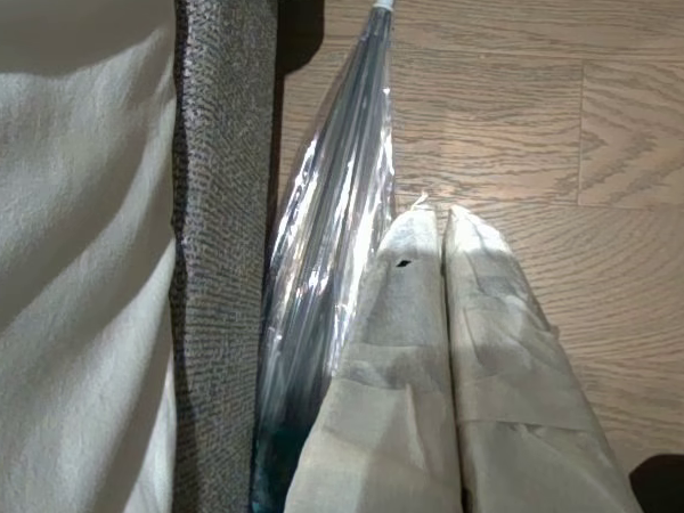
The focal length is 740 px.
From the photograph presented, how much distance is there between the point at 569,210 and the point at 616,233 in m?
0.04

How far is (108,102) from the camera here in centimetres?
23.9

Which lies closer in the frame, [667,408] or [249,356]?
[249,356]

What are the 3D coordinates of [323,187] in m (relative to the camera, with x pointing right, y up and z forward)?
(-0.017, 0.059, 0.634)

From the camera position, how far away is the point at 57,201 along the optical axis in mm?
207

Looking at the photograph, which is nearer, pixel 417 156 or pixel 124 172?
pixel 124 172

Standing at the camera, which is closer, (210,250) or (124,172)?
(124,172)

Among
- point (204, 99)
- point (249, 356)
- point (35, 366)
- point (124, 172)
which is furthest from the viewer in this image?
point (249, 356)

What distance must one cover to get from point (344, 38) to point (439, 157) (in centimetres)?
13.8

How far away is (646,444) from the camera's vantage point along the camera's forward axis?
615mm

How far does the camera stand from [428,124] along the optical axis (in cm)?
65.2

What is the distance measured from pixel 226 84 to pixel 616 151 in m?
0.40

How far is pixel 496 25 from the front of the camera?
0.66 m

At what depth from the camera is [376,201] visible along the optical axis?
0.63 metres

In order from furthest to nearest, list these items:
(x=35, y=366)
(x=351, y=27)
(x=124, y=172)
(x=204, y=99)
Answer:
(x=351, y=27), (x=204, y=99), (x=124, y=172), (x=35, y=366)

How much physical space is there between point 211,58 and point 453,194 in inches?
13.35

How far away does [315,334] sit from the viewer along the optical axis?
58.9 cm

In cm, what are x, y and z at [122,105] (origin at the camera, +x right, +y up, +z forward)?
(-7.4, 5.0, 25.0)

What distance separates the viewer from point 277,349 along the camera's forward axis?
1.916 ft

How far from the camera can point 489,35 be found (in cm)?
65.5

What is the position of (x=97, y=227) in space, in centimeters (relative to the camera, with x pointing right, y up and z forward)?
(-7.7, 0.9, 23.5)

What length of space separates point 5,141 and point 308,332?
41.8cm

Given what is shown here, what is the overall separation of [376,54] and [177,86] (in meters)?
0.35
